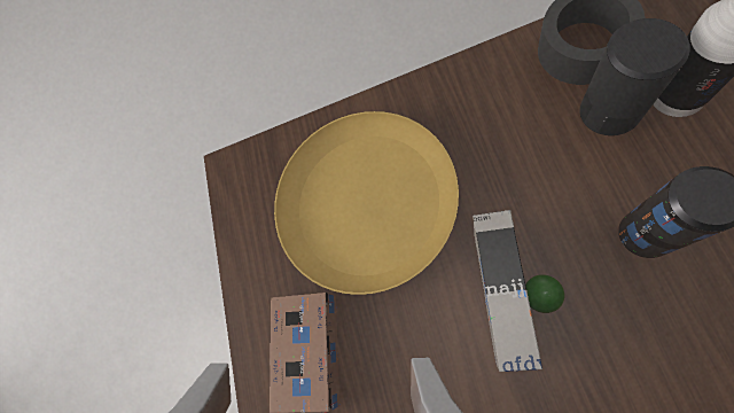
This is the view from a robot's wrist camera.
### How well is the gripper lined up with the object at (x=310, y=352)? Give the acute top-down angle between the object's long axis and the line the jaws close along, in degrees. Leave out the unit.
88

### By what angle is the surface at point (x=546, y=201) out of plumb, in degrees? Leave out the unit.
90

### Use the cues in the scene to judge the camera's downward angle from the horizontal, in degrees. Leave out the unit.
67

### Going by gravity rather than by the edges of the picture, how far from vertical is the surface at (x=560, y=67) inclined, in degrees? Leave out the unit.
0

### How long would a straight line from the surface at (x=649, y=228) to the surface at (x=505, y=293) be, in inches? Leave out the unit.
5.7

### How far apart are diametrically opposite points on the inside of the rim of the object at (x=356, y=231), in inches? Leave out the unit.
9.2

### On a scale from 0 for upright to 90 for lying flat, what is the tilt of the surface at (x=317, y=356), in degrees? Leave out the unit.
90

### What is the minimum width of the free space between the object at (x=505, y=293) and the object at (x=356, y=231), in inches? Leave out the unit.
0.9

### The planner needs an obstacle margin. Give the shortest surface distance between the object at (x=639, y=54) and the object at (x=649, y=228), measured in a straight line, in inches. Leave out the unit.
3.6

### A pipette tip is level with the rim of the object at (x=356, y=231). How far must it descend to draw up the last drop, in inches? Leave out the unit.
0.9

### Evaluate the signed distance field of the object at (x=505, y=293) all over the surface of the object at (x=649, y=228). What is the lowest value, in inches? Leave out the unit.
4.5

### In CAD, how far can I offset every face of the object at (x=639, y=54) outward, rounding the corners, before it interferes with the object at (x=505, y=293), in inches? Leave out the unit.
6.3

